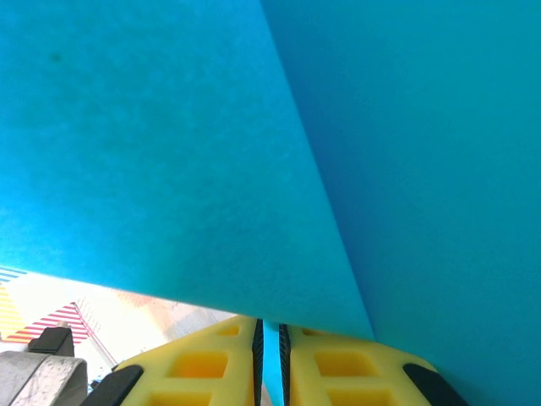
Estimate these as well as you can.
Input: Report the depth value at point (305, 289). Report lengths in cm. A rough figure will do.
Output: Approximately 6 cm
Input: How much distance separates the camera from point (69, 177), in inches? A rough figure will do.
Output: Approximately 2 in
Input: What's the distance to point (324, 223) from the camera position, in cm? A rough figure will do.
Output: Approximately 6 cm
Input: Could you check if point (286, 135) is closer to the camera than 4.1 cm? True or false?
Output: False
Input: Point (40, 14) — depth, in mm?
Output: Approximately 40 mm
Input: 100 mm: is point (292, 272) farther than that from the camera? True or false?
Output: False
